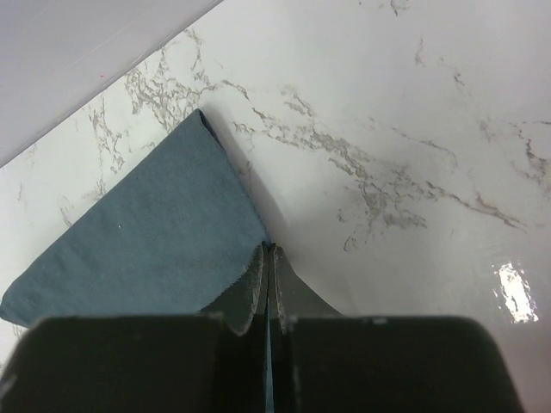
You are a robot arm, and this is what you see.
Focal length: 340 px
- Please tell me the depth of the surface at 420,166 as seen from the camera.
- 125mm
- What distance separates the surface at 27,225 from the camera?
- 245mm
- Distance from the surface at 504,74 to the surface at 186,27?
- 141mm
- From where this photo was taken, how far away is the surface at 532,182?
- 110mm
